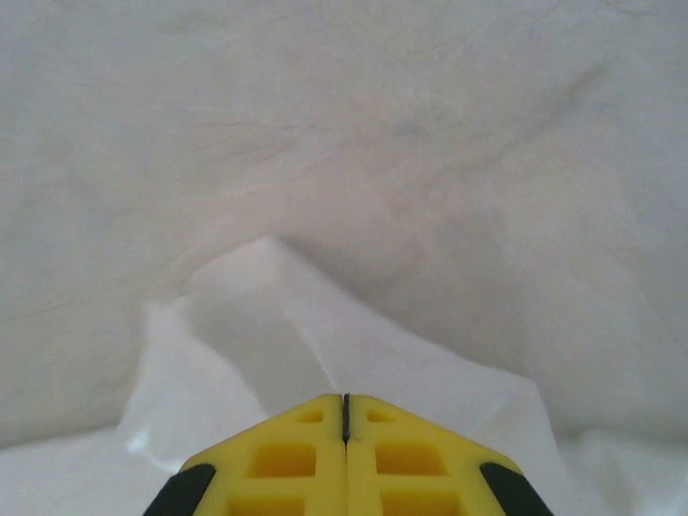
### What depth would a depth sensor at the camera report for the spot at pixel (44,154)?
236mm or so.

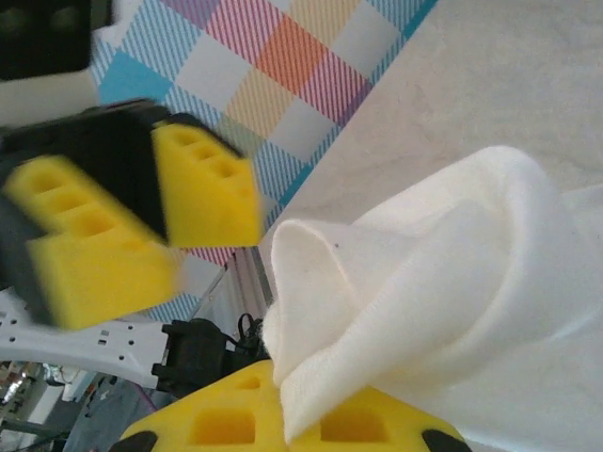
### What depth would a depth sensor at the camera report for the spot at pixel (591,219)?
312mm or so.

